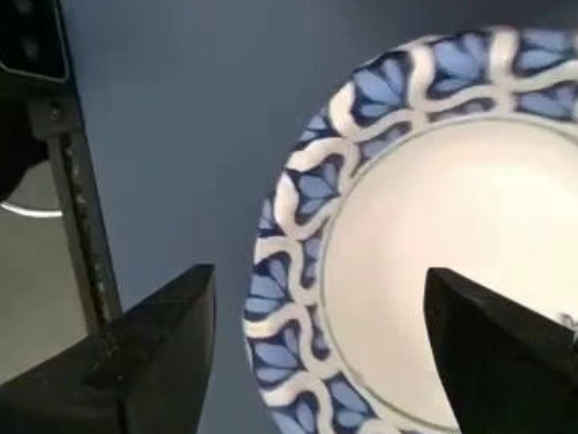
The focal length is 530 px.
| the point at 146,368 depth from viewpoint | 6.6 cm. |
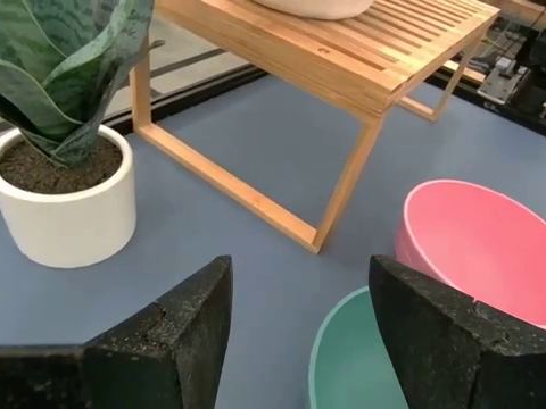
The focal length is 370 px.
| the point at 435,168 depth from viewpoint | 49.1 cm. |
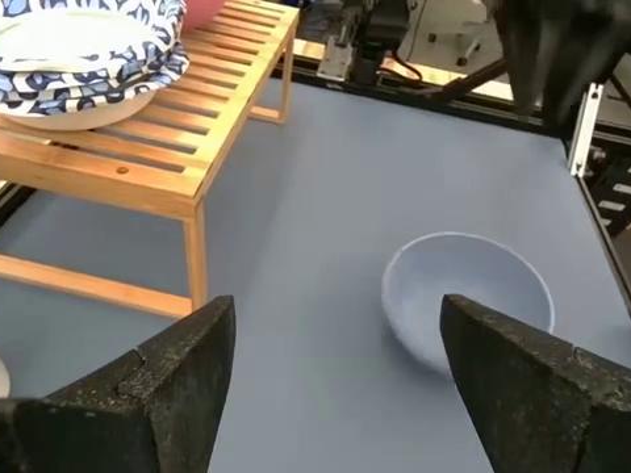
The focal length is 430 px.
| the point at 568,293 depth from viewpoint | 51.8 cm. |
